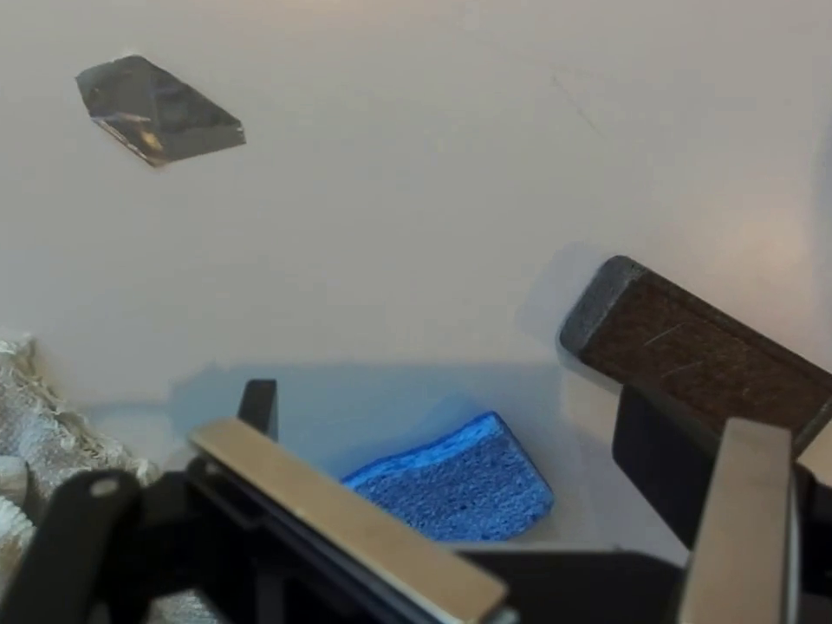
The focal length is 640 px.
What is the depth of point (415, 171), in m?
0.291
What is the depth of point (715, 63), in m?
0.275
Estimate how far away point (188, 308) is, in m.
0.314
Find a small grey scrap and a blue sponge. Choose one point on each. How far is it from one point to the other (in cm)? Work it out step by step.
Small grey scrap: pixel (158, 113), depth ≈ 28.6 cm
Blue sponge: pixel (465, 485), depth ≈ 32.4 cm
Offset in the image plane ≈ 23.0 cm
Depth offset = 32.4 - 28.6 = 3.8 cm
Total distance = √(offset in the image plane² + depth offset²) = √(23.0² + 3.8²) = 23.3 cm
